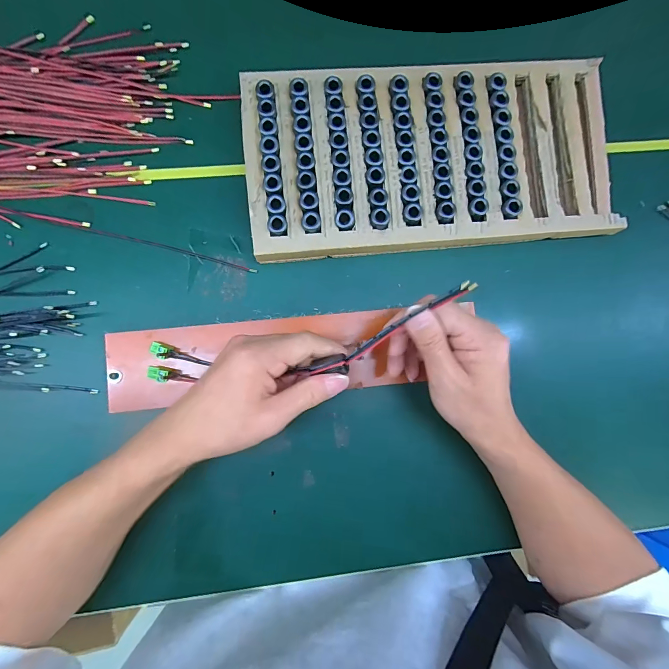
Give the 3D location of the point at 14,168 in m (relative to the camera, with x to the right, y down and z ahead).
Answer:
(-0.297, -0.154, 0.323)

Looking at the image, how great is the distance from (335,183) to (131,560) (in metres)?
0.377

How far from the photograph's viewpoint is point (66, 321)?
12.53 inches

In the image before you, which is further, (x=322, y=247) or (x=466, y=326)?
(x=322, y=247)

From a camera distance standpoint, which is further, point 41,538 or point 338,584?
point 338,584

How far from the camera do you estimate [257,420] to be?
0.253m

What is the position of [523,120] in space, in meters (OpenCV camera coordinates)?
(0.188, -0.212, 0.346)

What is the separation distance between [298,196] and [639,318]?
38.7cm

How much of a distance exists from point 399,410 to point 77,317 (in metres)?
0.310

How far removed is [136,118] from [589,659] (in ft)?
1.823

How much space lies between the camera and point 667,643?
22.3cm

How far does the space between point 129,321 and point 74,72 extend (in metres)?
0.242

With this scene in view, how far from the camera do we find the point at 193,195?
1.109ft

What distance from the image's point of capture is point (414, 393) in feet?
1.042

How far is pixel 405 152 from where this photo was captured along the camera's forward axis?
12.71 inches

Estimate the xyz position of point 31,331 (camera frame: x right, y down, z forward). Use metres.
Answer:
(-0.275, -0.003, 0.316)

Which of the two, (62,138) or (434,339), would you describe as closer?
(434,339)

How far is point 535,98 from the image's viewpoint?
0.347 metres

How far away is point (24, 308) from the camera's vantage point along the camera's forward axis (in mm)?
314

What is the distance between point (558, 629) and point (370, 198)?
0.368 m

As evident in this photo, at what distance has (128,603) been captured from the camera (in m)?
0.300
